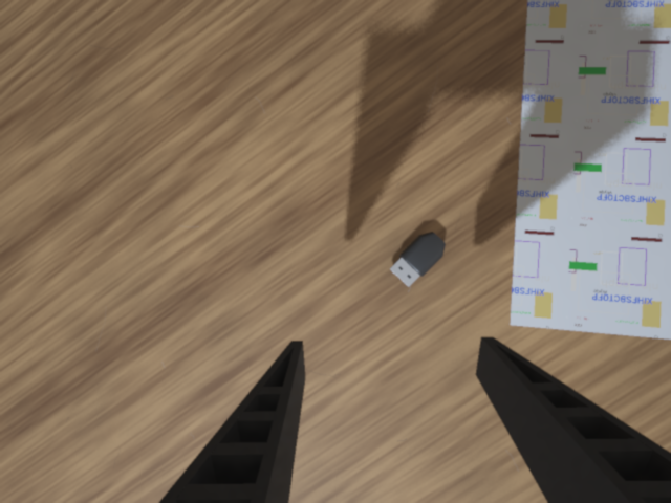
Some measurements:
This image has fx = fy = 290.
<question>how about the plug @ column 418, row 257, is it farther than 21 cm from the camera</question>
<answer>no</answer>
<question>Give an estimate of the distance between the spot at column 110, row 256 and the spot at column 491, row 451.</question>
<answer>25.0 cm</answer>
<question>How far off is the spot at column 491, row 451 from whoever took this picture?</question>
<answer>15.6 cm</answer>
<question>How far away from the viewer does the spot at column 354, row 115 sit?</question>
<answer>16.9 cm</answer>
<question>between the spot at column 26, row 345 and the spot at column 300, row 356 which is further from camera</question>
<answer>the spot at column 26, row 345</answer>
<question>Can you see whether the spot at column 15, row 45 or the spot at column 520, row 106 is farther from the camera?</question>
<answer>the spot at column 15, row 45</answer>
